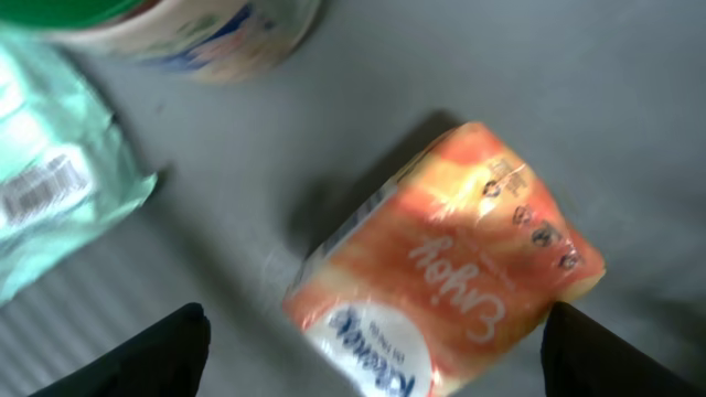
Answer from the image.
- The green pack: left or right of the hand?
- Left
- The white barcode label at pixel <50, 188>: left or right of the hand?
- Left
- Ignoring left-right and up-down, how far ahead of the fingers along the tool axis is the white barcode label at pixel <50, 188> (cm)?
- 2.8 cm
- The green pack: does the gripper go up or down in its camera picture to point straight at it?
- Up
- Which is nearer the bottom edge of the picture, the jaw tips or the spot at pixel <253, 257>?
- The jaw tips
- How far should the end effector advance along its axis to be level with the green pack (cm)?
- 2.9 cm
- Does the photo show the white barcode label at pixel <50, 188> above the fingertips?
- Yes
